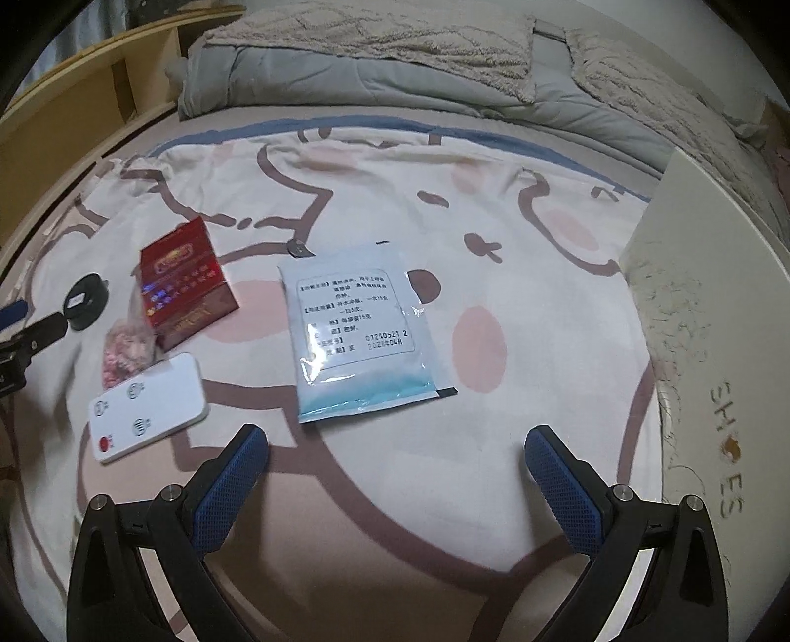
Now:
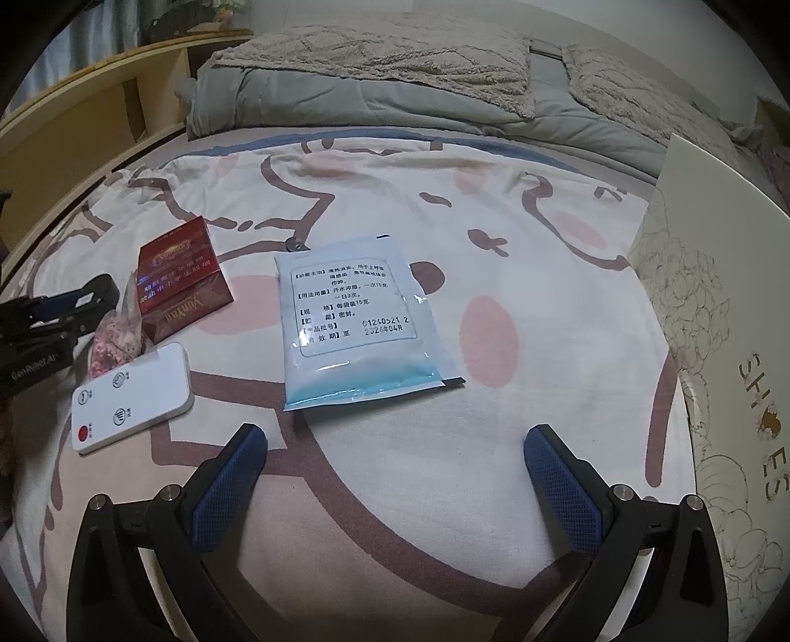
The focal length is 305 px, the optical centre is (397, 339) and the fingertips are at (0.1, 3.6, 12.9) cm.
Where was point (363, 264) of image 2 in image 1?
[364, 276]
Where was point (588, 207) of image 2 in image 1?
[584, 206]
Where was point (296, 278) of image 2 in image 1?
[302, 291]
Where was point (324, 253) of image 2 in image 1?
[327, 263]
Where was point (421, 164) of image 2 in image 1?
[419, 159]
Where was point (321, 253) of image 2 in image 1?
[324, 262]
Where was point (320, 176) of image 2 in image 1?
[318, 169]
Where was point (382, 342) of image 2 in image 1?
[383, 356]
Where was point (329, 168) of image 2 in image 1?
[327, 161]
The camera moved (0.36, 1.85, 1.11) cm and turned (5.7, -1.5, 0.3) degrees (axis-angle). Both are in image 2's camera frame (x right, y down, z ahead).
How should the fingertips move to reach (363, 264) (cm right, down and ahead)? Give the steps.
Same point in image 1: (364, 276)
Lens distortion: small
Without the rotation = (364, 276) rotated by (-5.7, 1.5, -0.3) degrees = (372, 307)
Disparity in y = 307 - 264 = 43 px
Pixels from centre = 307 - 339 = -32 px
Depth = (focal length × move down - pixels from centre × move ahead) / disparity = (305 × 1.85 - (-32) × 1.11) / 43 = (564.25 - (-35.52)) / 43 = 599.77 / 43 = 13.9 cm
Right of the camera = (x - centre x) × depth / focal length = (363 - 397) × 13.9 / 305 = -1.5 cm
Down from the camera = (y - centre y) × depth / focal length = (264 - 339) × 13.9 / 305 = -3.4 cm
From the fingertips = (right, down, depth) - fingertips = (-1.5, -3.4, 13.9) - (0.1, 3.6, 12.9) = (-1.6, -7.0, 1.0) cm
Would closing now pinch that exact spot? no
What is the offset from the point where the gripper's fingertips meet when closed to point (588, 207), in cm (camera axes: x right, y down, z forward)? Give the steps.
Same point in image 1: (584, 206)
Lens distortion: large, but it has little effect on this depth
Without the rotation = (584, 206) rotated by (-5.7, 1.5, -0.3) degrees = (587, 238)
Disparity in y = 238 - 207 = 31 px
Pixels from centre = 238 - 339 = -101 px
Depth = (focal length × move down - pixels from centre × move ahead) / disparity = (305 × 1.85 - (-101) × 1.11) / 31 = (564.25 - (-112.11)) / 31 = 676.36 / 31 = 21.8 cm
Right of the camera ≈ 17.3 cm
Down from the camera ≈ -12.0 cm
From the fingertips = (right, down, depth) - fingertips = (17.3, -12.0, 21.8) - (0.1, 3.6, 12.9) = (17.2, -15.6, 8.9) cm
Would closing now pinch that exact spot? no
